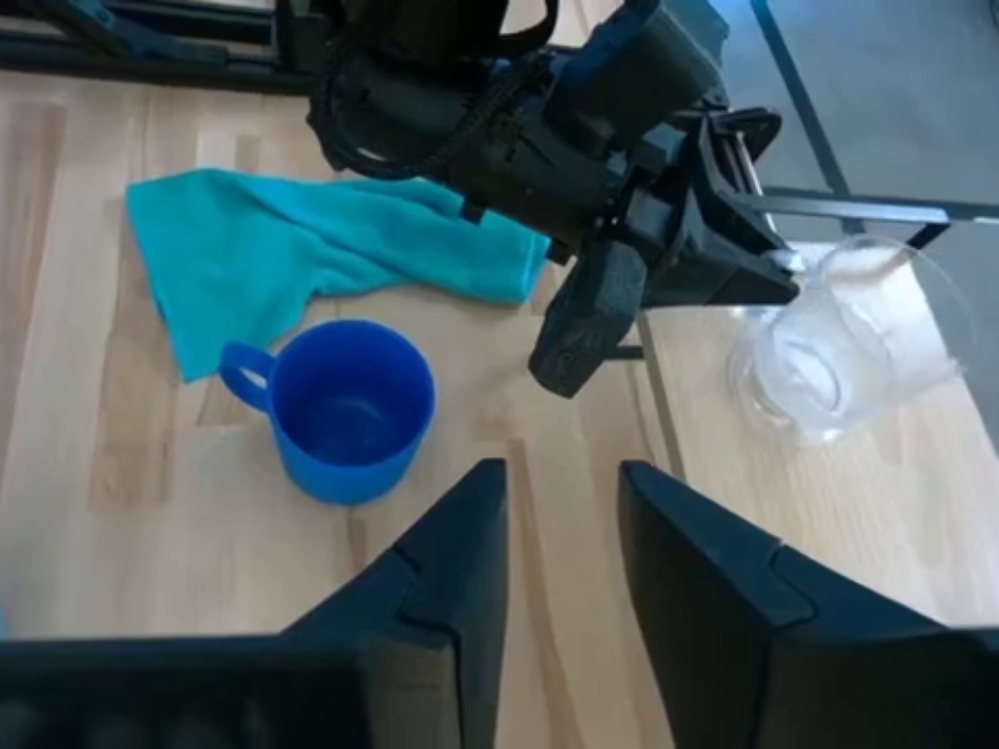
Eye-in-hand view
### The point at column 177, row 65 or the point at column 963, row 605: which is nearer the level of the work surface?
point at column 177, row 65

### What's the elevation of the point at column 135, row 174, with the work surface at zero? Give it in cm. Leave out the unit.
0.0

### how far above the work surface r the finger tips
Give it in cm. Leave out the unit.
32.3

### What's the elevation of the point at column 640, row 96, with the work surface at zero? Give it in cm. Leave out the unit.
26.7

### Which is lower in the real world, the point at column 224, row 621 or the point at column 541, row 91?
point at column 224, row 621

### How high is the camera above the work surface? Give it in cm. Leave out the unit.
42.3

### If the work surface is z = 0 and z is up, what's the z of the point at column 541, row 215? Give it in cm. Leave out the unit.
21.3

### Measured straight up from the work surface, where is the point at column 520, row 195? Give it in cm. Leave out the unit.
21.9

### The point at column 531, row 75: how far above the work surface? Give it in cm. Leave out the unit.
24.8

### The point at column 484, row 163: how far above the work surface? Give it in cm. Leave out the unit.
22.6

